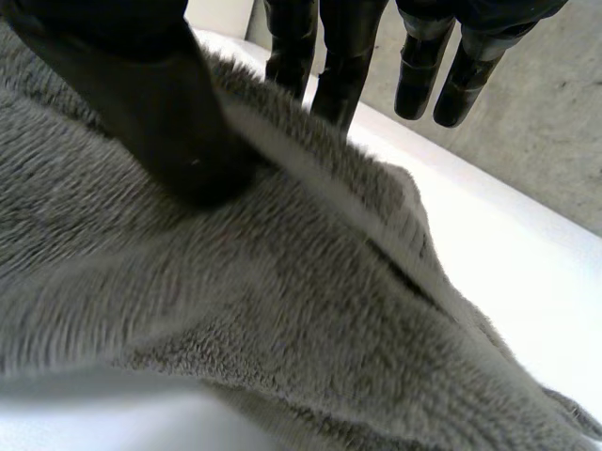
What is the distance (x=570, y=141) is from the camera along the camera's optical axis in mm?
510

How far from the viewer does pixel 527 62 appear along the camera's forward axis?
52.9cm

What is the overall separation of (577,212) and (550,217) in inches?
1.70

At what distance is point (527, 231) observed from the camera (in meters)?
0.461

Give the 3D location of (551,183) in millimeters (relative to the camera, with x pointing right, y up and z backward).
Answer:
(369, 56, -533)

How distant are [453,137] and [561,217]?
0.658 feet

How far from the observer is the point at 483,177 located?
0.560 meters

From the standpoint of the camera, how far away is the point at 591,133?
1.619ft

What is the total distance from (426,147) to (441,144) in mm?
47

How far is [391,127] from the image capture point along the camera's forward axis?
0.636 m

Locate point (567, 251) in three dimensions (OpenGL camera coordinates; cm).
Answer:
(33.0, -3.5, -44.9)

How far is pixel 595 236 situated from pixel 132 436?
23.19 inches

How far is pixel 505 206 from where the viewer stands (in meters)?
0.500

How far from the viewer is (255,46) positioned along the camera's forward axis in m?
0.863

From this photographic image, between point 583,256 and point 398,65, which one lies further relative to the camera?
point 398,65
